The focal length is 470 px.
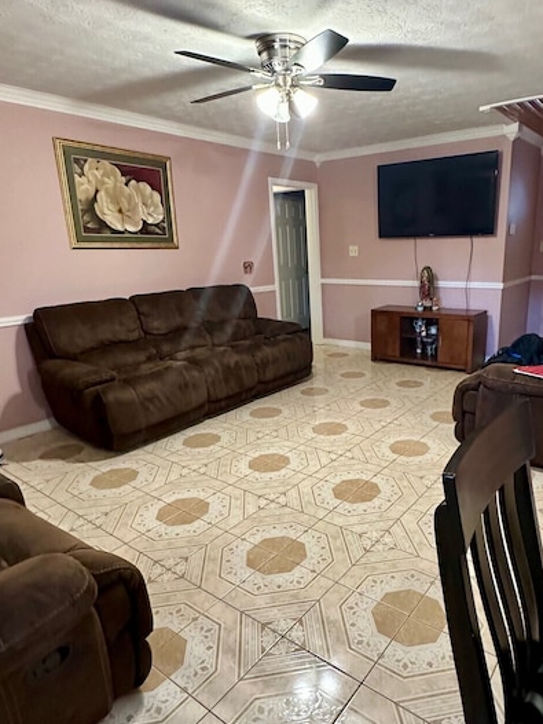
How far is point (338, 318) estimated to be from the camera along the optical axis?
597 centimetres

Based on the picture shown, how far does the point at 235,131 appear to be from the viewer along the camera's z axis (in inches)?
179

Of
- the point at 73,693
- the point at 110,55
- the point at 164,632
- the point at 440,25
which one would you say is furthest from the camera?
the point at 110,55

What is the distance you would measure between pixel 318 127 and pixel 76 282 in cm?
249

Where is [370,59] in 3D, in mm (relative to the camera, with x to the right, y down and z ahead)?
(603, -1764, 2764)

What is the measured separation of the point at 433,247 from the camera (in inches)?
195

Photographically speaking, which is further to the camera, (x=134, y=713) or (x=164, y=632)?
(x=164, y=632)

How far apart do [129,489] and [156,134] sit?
3015mm

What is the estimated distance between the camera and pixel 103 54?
2.80m

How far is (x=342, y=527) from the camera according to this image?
2.19 metres

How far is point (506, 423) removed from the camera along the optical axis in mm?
857

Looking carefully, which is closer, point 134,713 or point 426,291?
point 134,713

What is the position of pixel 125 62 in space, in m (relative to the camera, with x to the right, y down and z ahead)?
(-0.80, -1.70, 2.90)

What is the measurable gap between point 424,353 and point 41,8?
3963mm

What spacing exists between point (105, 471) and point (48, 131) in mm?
2433

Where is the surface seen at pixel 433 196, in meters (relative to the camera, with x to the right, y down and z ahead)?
(1.71, -1.71, 4.73)

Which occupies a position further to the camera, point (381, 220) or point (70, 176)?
point (381, 220)

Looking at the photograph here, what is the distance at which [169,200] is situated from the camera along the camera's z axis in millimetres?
4344

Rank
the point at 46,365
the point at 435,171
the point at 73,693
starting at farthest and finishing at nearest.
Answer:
the point at 435,171 > the point at 46,365 > the point at 73,693

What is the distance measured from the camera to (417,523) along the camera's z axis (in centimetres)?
215

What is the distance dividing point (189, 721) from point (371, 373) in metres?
3.72

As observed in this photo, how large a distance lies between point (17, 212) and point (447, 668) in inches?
145

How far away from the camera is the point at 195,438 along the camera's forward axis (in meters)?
3.43
